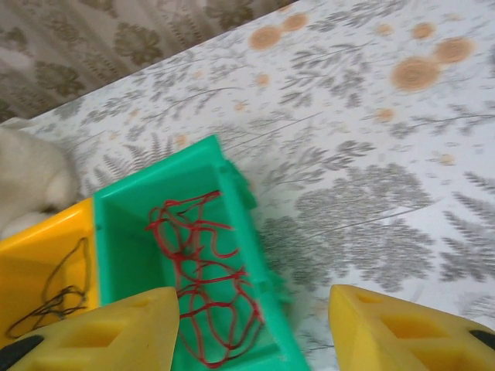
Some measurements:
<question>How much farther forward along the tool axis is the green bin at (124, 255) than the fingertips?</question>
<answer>13.3 cm</answer>
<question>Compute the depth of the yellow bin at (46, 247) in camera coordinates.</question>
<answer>28.6 cm</answer>
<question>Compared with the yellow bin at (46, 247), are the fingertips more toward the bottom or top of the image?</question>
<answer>bottom</answer>
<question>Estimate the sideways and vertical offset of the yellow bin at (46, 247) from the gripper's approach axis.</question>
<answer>left by 19.4 cm, then down by 10.3 cm</answer>
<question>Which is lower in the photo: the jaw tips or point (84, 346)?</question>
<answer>point (84, 346)</answer>
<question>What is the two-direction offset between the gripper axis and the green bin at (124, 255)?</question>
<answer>left by 10.5 cm, then down by 8.7 cm</answer>
